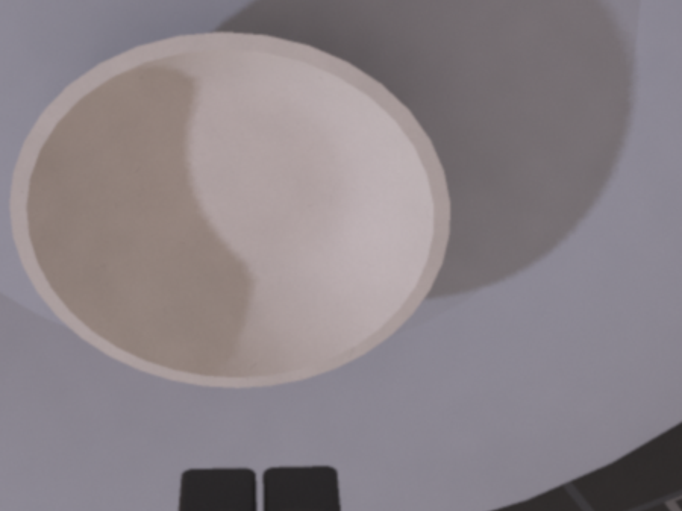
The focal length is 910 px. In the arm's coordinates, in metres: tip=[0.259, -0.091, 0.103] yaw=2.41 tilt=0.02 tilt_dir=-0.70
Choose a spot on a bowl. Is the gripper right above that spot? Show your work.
Bowl: at (229, 210)
Going straight down, the gripper lands at: (265, 202)
Offset right in the picture ~ -0.007 m
Offset up in the picture ~ -0.002 m
Picture right, in the arm's axes = (cos(yaw), sin(yaw)) = (cos(2.41), sin(2.41)) = (-0.744, 0.668)
Picture up, in the arm's axes = (-sin(yaw), cos(yaw)) = (-0.668, -0.744)
Move = offset right * picture right + offset up * picture up = -0.007 * (-0.744, 0.668) + (-0.002) * (-0.668, -0.744) = (0.007, -0.003) m
New position = tip + move = (0.259, -0.091) + (0.007, -0.003) = (0.266, -0.094) m
Distance to move = sqrt(0.007**2 + (-0.003)**2) = 0.008 m
Lined up (within 0.02 m)? 0.008 < 0.02, so yes
